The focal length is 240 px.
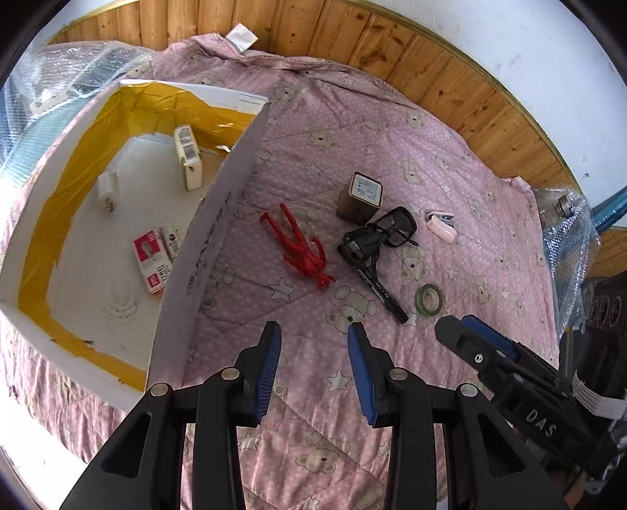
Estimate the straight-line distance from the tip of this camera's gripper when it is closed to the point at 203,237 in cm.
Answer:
11.8

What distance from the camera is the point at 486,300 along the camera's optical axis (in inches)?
14.33

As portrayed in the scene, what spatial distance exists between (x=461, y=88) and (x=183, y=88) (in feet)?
1.770

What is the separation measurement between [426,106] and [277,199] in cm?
44.2

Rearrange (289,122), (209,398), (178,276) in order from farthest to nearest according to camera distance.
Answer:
1. (289,122)
2. (178,276)
3. (209,398)

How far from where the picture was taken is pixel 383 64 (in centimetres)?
36.2

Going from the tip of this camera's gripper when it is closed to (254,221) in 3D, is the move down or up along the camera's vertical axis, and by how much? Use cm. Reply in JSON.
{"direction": "up", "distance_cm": 9.1}

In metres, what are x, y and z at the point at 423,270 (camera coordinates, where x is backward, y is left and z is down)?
(-0.337, -0.166, 0.007)

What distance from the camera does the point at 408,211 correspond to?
1.135 feet

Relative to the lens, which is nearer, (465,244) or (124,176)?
(124,176)

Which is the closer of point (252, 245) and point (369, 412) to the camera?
point (369, 412)

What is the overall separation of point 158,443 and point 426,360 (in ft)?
1.097

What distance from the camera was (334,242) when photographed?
313mm

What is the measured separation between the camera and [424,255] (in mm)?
347

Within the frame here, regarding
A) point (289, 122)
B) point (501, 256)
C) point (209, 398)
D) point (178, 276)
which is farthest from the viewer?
point (501, 256)

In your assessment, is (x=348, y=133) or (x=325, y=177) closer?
(x=325, y=177)

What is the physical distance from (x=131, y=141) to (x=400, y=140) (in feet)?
1.582

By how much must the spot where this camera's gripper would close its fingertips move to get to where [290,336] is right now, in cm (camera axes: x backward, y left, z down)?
(-13.0, 2.6, 4.4)

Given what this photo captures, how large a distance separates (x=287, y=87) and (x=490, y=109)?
1.551 feet

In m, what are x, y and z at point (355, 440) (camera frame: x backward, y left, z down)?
(-0.237, -0.052, 0.215)

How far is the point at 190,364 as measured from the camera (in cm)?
22.2

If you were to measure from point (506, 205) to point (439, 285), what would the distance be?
1.341 feet

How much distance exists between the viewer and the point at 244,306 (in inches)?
10.16

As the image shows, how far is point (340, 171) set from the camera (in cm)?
35.4

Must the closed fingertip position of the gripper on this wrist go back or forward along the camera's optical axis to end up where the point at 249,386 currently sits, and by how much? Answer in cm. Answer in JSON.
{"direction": "back", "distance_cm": 5.7}

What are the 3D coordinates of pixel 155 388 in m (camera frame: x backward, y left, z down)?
(-0.064, 0.056, 0.044)

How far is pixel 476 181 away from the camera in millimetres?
467
